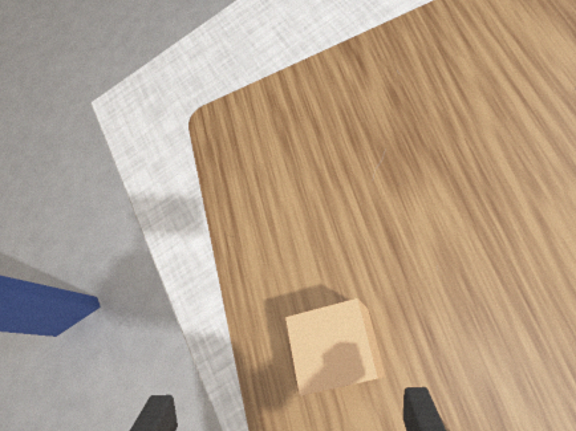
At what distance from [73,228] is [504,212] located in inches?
64.92

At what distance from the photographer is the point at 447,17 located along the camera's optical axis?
28.1 centimetres

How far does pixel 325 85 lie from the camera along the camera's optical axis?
29.5 cm

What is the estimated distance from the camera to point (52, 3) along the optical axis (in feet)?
7.235

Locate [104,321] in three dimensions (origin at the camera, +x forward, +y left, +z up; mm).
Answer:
(1356, 627, -369)

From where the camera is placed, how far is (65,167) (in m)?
1.705

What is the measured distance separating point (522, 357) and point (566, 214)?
8.5 cm

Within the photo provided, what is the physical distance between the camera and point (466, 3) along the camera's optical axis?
0.280m

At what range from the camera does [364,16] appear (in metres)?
0.308

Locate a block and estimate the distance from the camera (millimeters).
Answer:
[333,348], 184 millimeters

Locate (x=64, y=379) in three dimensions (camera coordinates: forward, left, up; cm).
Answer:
(132.2, 74.6, -55.7)

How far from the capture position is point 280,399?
22.0cm

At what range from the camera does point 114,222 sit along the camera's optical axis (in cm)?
150.7
